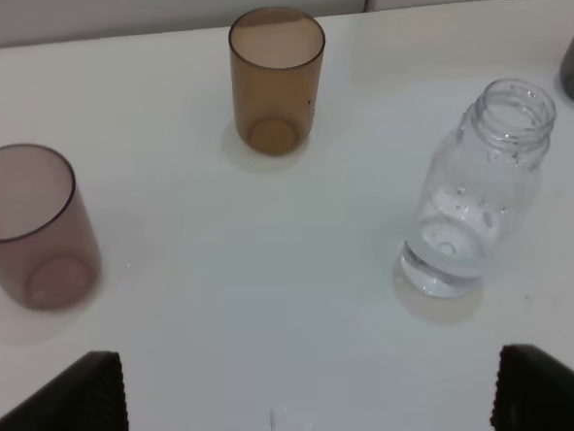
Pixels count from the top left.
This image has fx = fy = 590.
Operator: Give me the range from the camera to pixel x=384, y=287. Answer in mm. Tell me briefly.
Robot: 382 millimetres, roughly.
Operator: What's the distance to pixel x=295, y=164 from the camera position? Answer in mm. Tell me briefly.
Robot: Depth: 444 millimetres.
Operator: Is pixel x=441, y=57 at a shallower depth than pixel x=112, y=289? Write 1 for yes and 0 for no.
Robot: 0
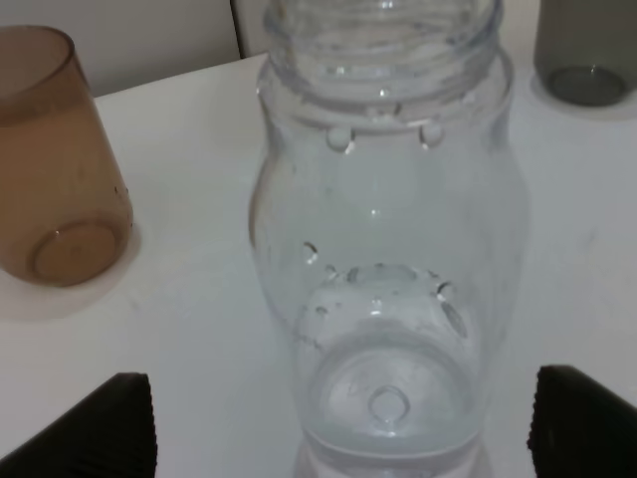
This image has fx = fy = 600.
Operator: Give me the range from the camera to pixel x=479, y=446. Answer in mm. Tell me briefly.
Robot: 176 millimetres, roughly.
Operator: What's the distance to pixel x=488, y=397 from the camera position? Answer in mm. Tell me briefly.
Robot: Depth: 188 millimetres.
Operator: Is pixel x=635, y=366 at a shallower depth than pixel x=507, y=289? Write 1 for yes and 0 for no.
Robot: 1
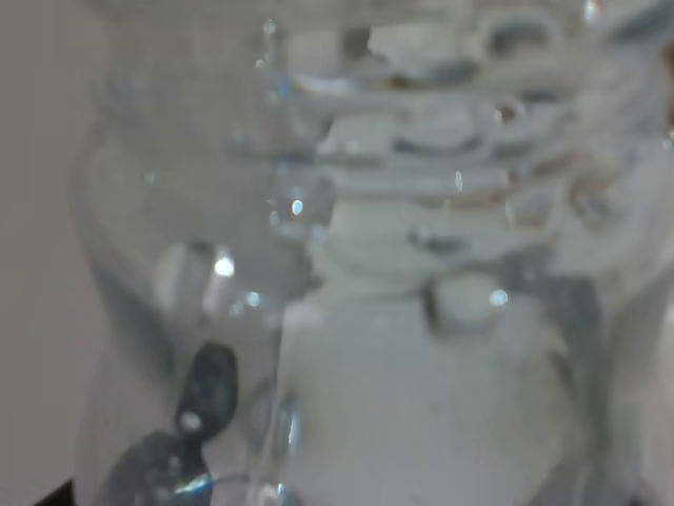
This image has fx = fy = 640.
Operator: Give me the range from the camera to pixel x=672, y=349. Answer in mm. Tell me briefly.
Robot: 209 millimetres, roughly.
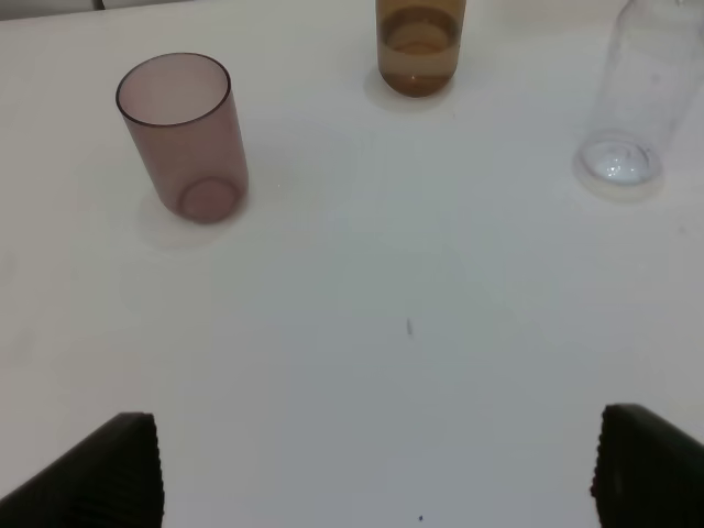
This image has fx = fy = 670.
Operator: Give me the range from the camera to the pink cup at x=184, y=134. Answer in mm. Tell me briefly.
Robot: 370 millimetres, roughly.
